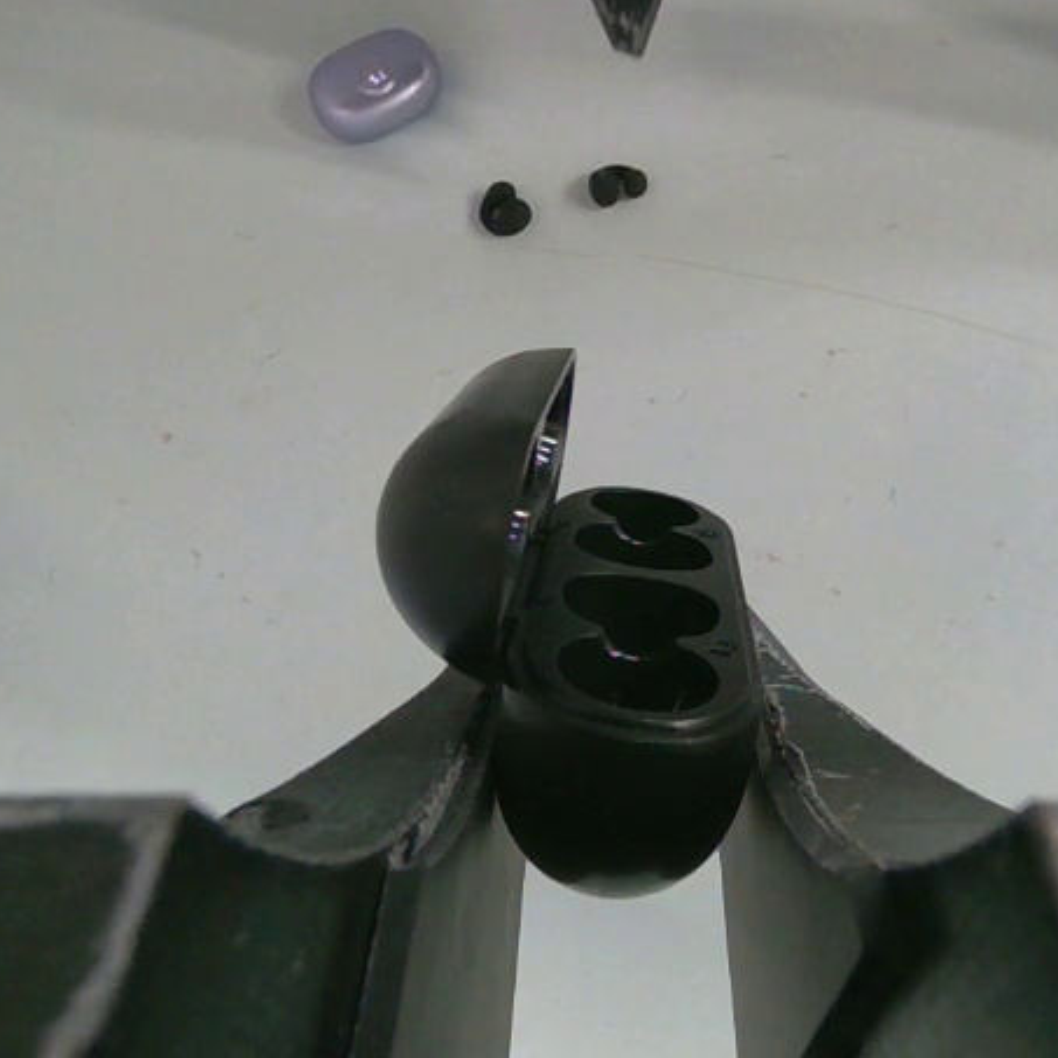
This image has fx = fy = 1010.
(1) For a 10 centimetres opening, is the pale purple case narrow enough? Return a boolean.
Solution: true
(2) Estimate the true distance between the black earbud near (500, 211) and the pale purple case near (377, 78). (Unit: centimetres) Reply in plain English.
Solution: Roughly 8.9 centimetres.
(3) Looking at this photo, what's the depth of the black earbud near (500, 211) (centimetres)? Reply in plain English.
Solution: Approximately 46.5 centimetres.
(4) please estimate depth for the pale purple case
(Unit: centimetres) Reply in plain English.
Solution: Close to 47.2 centimetres.
